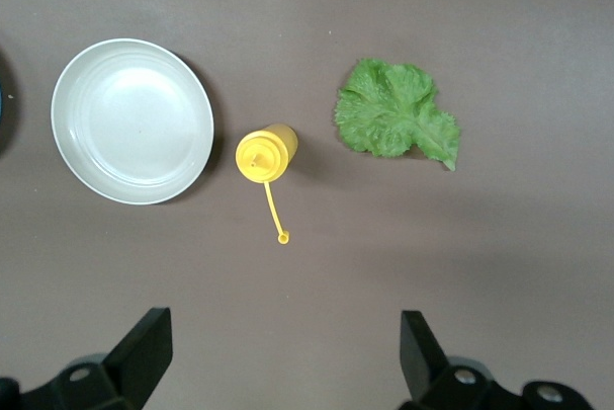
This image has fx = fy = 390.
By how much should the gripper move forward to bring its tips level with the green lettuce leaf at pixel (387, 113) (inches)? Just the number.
12.3
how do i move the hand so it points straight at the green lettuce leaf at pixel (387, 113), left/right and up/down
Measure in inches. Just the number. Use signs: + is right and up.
+3.9, +3.9
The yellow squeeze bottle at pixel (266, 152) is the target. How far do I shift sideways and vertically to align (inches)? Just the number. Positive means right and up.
-1.2, +2.4
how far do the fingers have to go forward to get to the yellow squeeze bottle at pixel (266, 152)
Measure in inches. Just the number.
7.2
